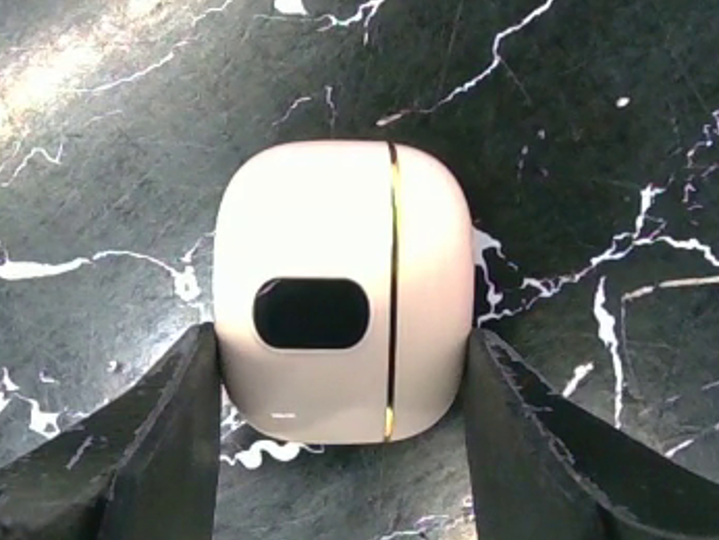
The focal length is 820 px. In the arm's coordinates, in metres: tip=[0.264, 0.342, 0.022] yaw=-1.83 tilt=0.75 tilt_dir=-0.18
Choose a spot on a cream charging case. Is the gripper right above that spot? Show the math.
Cream charging case: pixel (343, 279)
Going straight down, the gripper lands at: (345, 347)
Gap right in the image ≈ 0.001 m
Gap up in the image ≈ 0.015 m
Image right, in the arm's axes = (cos(yaw), sin(yaw)) = (cos(-1.83), sin(-1.83)) = (-0.256, -0.967)
Image up, in the arm's axes = (-sin(yaw), cos(yaw)) = (0.967, -0.256)
Move = gap right × image right + gap up × image up = 0.001 × (-0.256, -0.967) + 0.015 × (0.967, -0.256) = (0.014, -0.005) m
New position = tip + move = (0.264, 0.342) + (0.014, -0.005) = (0.278, 0.337) m
Length of the move = √(0.014² + (-0.005)²) = 0.015 m
Lined up (within 0.02 m)? 0.015 < 0.02, so yes
